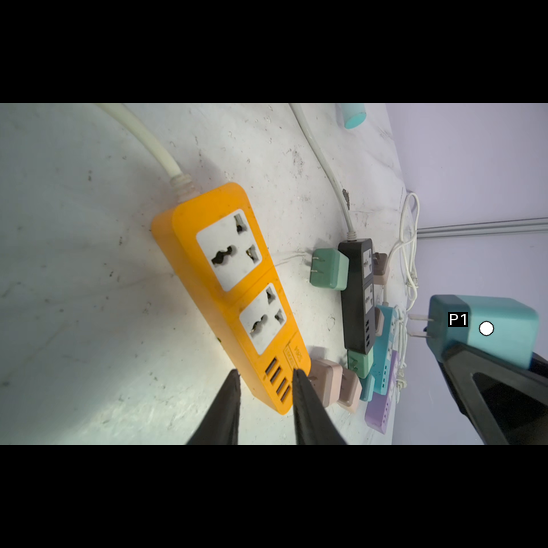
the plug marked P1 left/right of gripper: right
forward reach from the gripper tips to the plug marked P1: 0.029 m
